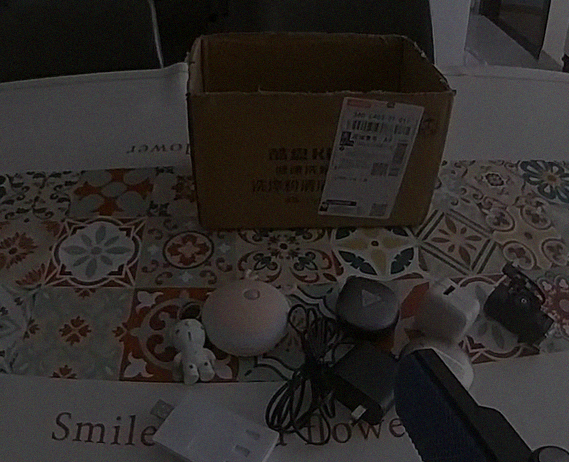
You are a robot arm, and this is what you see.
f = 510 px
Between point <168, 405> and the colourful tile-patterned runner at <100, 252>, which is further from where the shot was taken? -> the colourful tile-patterned runner at <100, 252>
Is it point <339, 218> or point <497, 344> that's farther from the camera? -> point <339, 218>
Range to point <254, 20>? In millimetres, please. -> 940 mm
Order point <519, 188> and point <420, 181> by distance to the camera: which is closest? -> point <420, 181>
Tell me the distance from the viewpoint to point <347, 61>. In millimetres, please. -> 528 mm
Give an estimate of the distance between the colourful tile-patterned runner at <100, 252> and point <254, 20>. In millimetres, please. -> 649 mm
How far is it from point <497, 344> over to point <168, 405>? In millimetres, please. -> 278 mm
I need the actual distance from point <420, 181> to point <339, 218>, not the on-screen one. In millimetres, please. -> 88 mm
